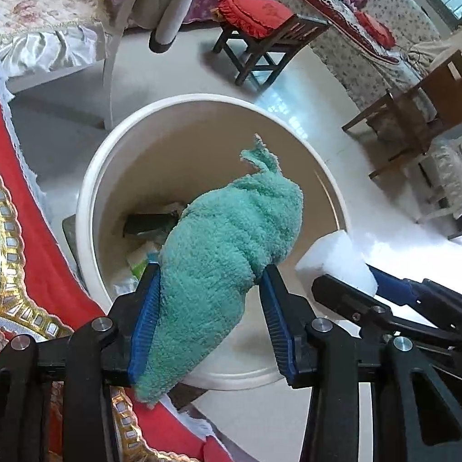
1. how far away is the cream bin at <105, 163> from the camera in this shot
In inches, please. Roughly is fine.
The depth is 8 inches.
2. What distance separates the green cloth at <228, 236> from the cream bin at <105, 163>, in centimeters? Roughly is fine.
Estimated: 14 centimeters.
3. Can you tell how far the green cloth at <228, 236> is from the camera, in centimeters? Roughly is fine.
Approximately 11 centimeters.
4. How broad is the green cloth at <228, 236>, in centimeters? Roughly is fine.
Probably around 4 centimeters.
